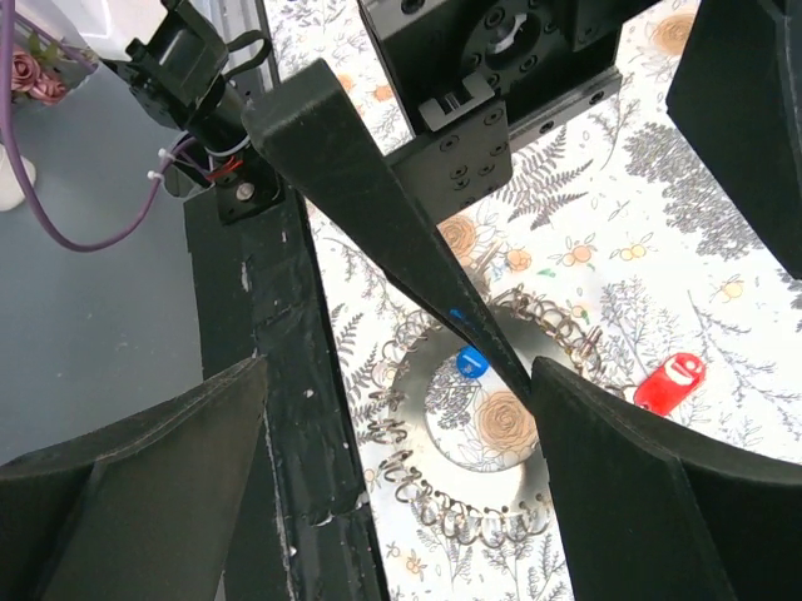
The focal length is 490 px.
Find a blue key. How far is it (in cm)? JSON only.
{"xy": [471, 363], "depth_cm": 34.4}
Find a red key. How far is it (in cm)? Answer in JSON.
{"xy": [671, 380], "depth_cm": 29.8}
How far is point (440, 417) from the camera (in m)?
0.343
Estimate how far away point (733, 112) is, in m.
0.141
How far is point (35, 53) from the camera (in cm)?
62.2
